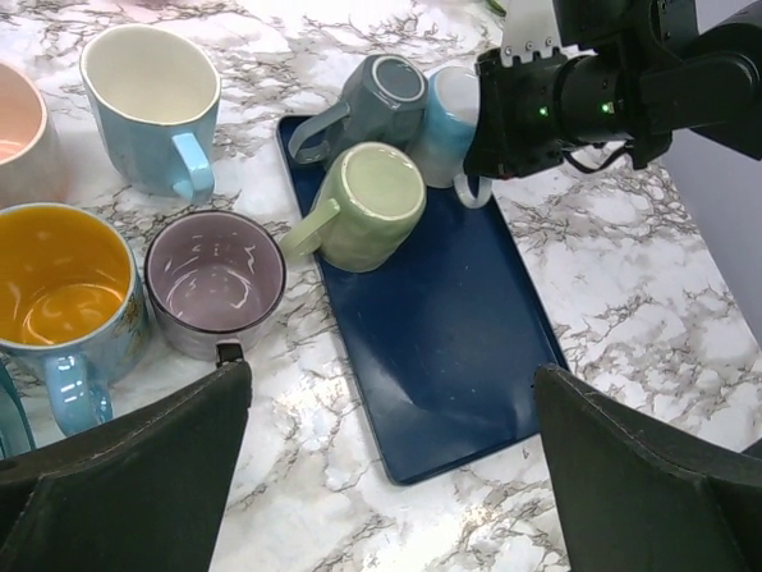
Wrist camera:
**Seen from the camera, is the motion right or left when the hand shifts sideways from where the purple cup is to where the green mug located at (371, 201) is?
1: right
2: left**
1: right

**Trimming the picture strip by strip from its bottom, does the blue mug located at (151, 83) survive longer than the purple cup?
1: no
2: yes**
2: yes

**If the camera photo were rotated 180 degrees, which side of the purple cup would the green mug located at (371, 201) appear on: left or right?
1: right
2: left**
2: left

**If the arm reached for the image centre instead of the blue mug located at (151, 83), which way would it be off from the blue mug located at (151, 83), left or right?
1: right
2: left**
1: right

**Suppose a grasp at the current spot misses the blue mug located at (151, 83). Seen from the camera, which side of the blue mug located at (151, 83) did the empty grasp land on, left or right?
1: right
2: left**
1: right

